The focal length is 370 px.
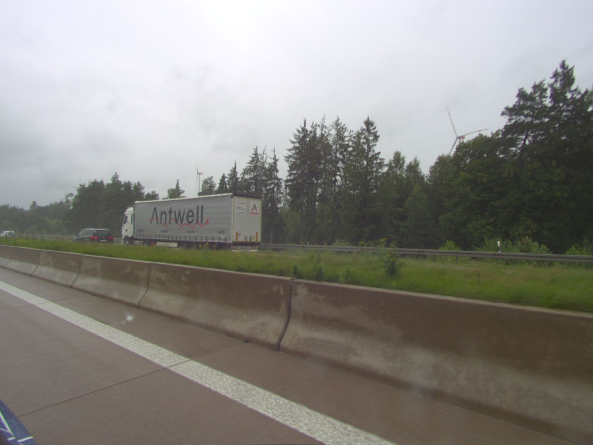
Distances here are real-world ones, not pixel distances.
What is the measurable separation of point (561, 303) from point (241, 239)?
20687mm

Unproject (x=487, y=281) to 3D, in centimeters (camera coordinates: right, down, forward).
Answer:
(189, 57, 370)

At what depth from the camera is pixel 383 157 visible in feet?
185

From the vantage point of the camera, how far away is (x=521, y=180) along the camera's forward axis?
43.8m

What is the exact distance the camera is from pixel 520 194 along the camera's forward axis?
42976mm

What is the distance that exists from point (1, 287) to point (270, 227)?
49.0 feet

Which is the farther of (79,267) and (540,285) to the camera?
(79,267)

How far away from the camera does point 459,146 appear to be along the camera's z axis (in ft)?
175

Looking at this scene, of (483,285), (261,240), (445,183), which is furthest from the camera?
(445,183)

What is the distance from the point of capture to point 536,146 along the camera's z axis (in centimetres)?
4201

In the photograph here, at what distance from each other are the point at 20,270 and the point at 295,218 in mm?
14911

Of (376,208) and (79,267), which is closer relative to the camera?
(79,267)

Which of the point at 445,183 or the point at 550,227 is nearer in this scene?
the point at 550,227

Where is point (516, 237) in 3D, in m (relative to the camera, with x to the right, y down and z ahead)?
(25.03, 1.70, 42.59)

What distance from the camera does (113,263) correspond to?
7.79 m

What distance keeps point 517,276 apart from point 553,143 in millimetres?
47122

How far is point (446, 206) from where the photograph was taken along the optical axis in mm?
60551

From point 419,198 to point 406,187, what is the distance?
782cm

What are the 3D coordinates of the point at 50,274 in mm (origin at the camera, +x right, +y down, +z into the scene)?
(-6802, 1396, 10076)

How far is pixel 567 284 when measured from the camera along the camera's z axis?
3.10 m

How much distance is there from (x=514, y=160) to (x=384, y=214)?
19.4 meters

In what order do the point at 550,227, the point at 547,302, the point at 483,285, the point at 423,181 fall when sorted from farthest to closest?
the point at 423,181 → the point at 550,227 → the point at 483,285 → the point at 547,302

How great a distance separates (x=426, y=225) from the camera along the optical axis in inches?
2068
